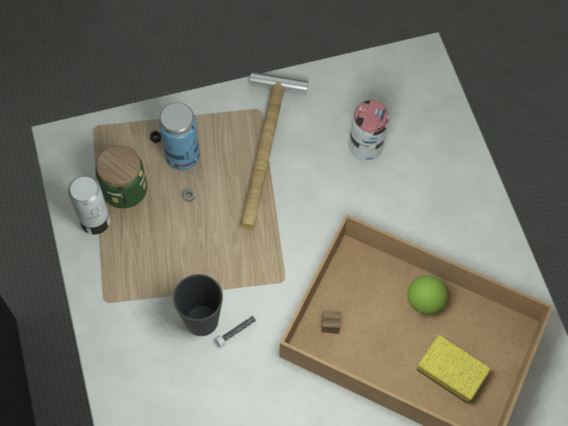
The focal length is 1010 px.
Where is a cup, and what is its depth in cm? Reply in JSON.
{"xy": [199, 303], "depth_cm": 173.3}
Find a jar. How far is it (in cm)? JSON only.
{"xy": [121, 177], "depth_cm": 174.0}
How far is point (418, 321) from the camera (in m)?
1.737
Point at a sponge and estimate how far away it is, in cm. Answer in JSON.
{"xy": [453, 368], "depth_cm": 167.3}
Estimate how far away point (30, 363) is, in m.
2.652
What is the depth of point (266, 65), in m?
3.064
